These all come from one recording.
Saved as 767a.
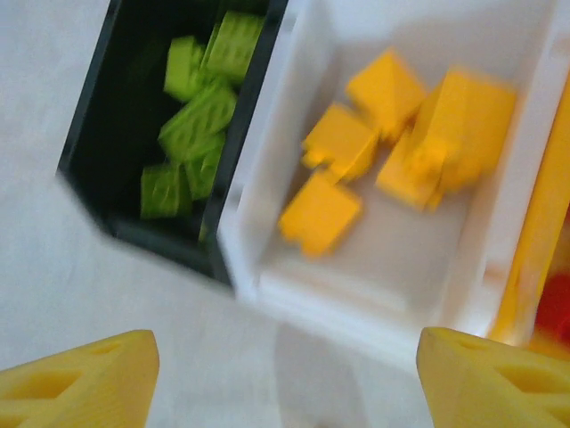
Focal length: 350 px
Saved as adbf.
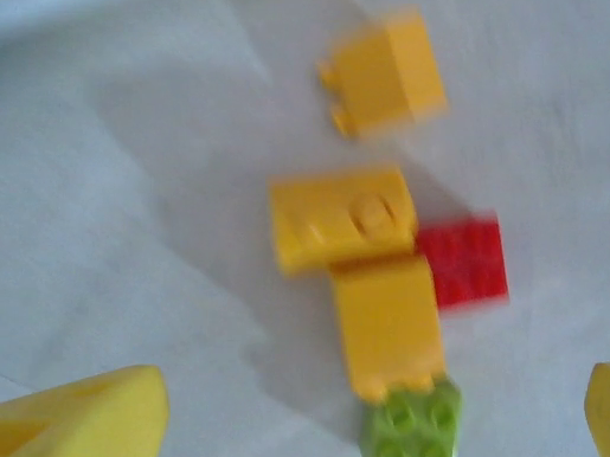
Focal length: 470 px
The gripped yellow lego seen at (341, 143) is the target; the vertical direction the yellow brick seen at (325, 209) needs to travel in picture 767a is up.
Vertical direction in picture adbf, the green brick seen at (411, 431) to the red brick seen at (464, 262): up.
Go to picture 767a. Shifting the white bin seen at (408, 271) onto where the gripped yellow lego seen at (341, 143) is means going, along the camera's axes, 4cm left, 7cm up and 1cm back.
